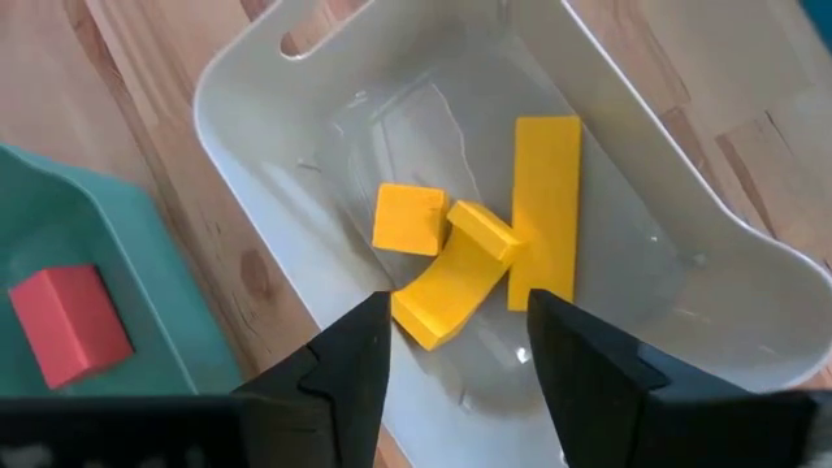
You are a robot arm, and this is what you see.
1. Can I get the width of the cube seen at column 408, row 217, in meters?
Roughly 0.033 m.
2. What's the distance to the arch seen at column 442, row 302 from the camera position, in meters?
It's roughly 0.194 m from the lens.
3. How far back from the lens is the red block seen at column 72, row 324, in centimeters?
The red block seen at column 72, row 324 sits about 22.8 cm away.
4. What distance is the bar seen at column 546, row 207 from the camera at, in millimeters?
About 191 mm.
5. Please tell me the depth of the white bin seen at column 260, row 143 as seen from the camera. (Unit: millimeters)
185 mm.
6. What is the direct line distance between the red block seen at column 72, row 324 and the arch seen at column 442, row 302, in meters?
It's about 0.205 m.
